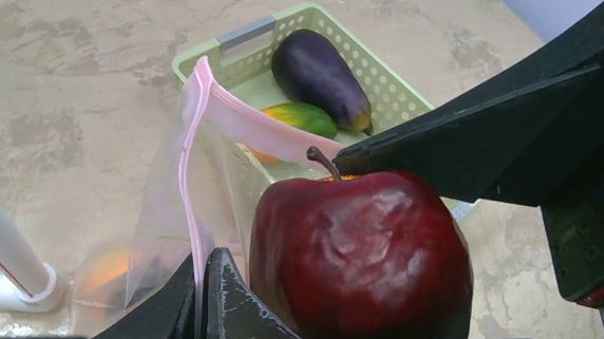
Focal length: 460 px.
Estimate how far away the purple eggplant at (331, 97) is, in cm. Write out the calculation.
True size ≈ 13.4 cm
Opposite edges: (285, 40), (358, 131)
Size in the image = √((358 − 285)² + (131 − 40)²) = 117 px
Depth = focal length × true size ÷ size in the image = 460 × 13.4 ÷ 117 = 52.7 cm
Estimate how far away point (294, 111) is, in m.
0.484
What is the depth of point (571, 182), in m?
0.155
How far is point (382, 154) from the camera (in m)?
0.159
